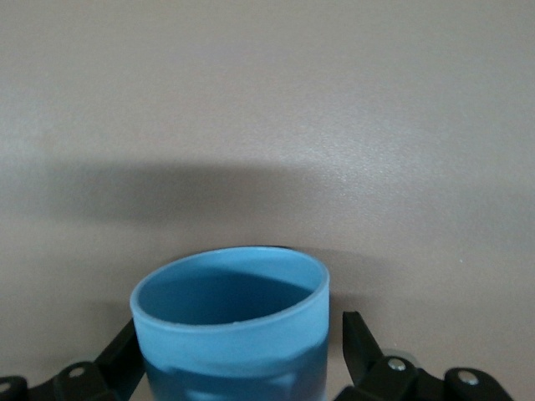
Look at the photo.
Straight-line range from the fingertips to the cup near (x=211, y=338): 0.063 metres.
